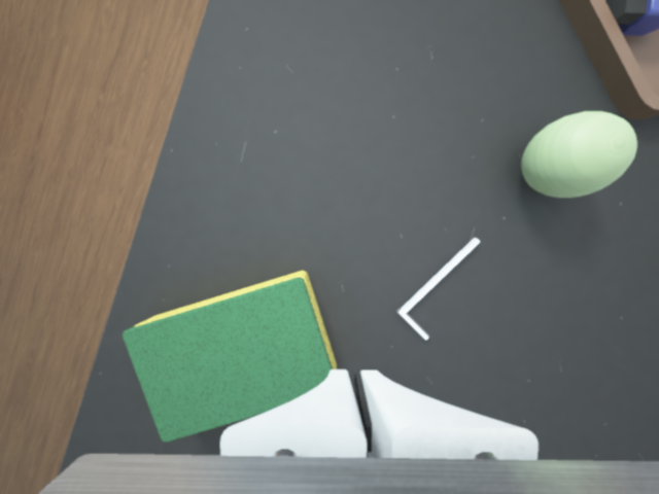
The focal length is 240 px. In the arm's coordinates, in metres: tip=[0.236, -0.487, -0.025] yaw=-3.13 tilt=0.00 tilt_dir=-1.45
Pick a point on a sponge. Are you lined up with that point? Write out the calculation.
Sponge: at (231, 356)
Spot straight below the gripper: (343, 318)
Gap right in the image ≈ -0.063 m
Gap up in the image ≈ -0.013 m
Image right, in the arm's axes = (cos(yaw), sin(yaw)) = (cos(-3.13), sin(-3.13)) = (-1.000, -0.012)
Image up, in the arm's axes = (-sin(yaw), cos(yaw)) = (0.012, -1.000)
Move = gap right * image right + gap up * image up = -0.063 * (-1.000, -0.012) + (-0.013) * (0.012, -1.000) = (0.063, 0.014) m
New position = tip + move = (0.236, -0.487) + (0.063, 0.014) = (0.299, -0.473) m
Distance to move = sqrt(0.063^2 + 0.014^2) = 0.065 m
Lined up (within 0.02 m)? 0.065 >= 0.02, so no
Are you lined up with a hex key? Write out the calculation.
Hex key: at (430, 285)
Spot straight below the gripper: (343, 318)
Gap right in the image ≈ 0.054 m
Gap up in the image ≈ 0.023 m
Image right, in the arm's axes = (cos(yaw), sin(yaw)) = (cos(-3.13), sin(-3.13)) = (-1.000, -0.012)
Image up, in the arm's axes = (-sin(yaw), cos(yaw)) = (0.012, -1.000)
Move = gap right * image right + gap up * image up = 0.054 * (-1.000, -0.012) + 0.023 * (0.012, -1.000) = (-0.054, -0.024) m
New position = tip + move = (0.236, -0.487) + (-0.054, -0.024) = (0.182, -0.511) m
Distance to move = sqrt((-0.054)^2 + (-0.024)^2) = 0.059 m
Lined up (within 0.02 m)? 0.059 >= 0.02, so no
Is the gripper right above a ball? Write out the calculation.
Ball: at (579, 154)
Spot straight below the gripper: (343, 318)
Gap right in the image ≈ 0.107 m
Gap up in the image ≈ 0.094 m
Image right, in the arm's axes = (cos(yaw), sin(yaw)) = (cos(-3.13), sin(-3.13)) = (-1.000, -0.012)
Image up, in the arm's axes = (-sin(yaw), cos(yaw)) = (0.012, -1.000)
Move = gap right * image right + gap up * image up = 0.107 * (-1.000, -0.012) + 0.094 * (0.012, -1.000) = (-0.106, -0.095) m
New position = tip + move = (0.236, -0.487) + (-0.106, -0.095) = (0.130, -0.582) m
Distance to move = sqrt((-0.106)^2 + (-0.095)^2) = 0.142 m
Lined up (within 0.02 m)? 0.142 >= 0.02, so no
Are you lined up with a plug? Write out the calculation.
Plug: at (635, 15)
Spot straight below the gripper: (343, 318)
Gap right in the image ≈ 0.155 m
Gap up in the image ≈ 0.175 m
Image right, in the arm's axes = (cos(yaw), sin(yaw)) = (cos(-3.13), sin(-3.13)) = (-1.000, -0.012)
Image up, in the arm's axes = (-sin(yaw), cos(yaw)) = (0.012, -1.000)
Move = gap right * image right + gap up * image up = 0.155 * (-1.000, -0.012) + 0.175 * (0.012, -1.000) = (-0.153, -0.177) m
New position = tip + move = (0.236, -0.487) + (-0.153, -0.177) = (0.083, -0.664) m
Distance to move = sqrt((-0.153)^2 + (-0.177)^2) = 0.234 m
Lined up (within 0.02 m)? 0.234 >= 0.02, so no
